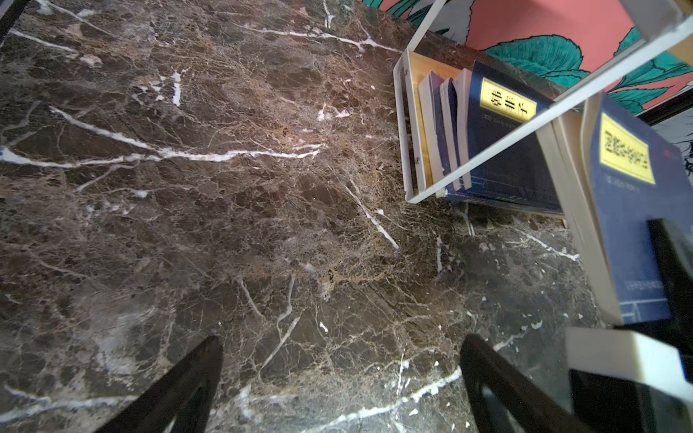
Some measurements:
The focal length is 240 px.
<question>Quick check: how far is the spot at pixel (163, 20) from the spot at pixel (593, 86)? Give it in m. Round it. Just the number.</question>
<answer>0.38</answer>
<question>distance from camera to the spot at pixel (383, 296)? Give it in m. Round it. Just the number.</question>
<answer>0.24</answer>
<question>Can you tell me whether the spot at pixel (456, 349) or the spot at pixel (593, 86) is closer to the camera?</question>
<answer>spot at pixel (593, 86)</answer>
